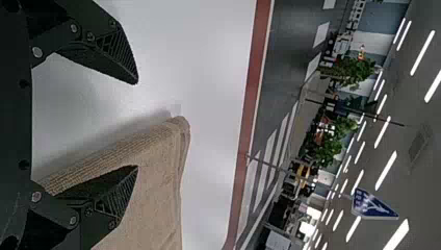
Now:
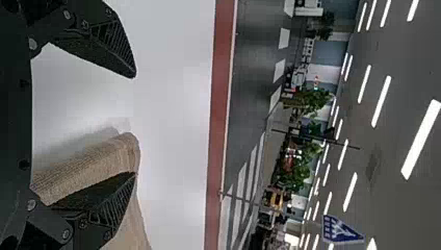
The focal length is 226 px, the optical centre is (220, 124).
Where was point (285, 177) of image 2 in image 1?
[314, 151]
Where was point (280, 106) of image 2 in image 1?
[317, 76]
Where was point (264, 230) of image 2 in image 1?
[287, 200]
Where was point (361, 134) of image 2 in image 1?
[408, 110]
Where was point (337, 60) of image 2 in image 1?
[390, 28]
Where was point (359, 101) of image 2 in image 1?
[412, 73]
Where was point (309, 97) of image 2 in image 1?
[351, 67]
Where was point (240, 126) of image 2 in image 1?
[273, 91]
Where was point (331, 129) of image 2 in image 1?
[373, 103]
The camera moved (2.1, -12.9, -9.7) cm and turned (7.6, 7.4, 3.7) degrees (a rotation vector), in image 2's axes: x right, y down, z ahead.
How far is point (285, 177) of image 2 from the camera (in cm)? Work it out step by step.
Match in image 1: (314, 151)
Lens distortion: small
With the camera's turn undone = (314, 151) rotated by (-7.6, -7.4, -3.7) degrees = (285, 175)
Shift in y = 175 − 177 = -2 px, too small to triangulate
Depth by eye ≈ 1060.2 cm
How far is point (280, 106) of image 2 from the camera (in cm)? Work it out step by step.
Match in image 1: (317, 76)
Lens distortion: small
With the camera's turn undone = (317, 76) rotated by (-7.6, -7.4, -3.7) degrees = (280, 103)
Shift in y = 103 − 106 = -3 px, too small to triangulate
Depth by eye ≈ 838.6 cm
